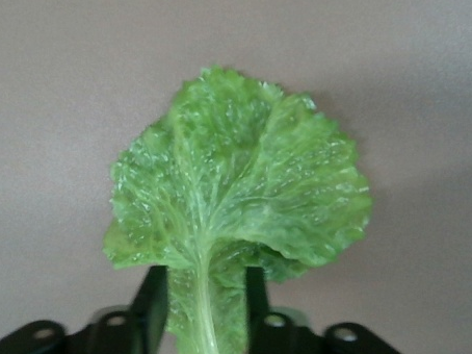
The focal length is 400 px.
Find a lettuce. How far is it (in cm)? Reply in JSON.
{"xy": [241, 179], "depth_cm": 19.5}
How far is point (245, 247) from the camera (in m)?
0.203
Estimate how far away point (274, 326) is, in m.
0.115
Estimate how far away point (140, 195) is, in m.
0.213
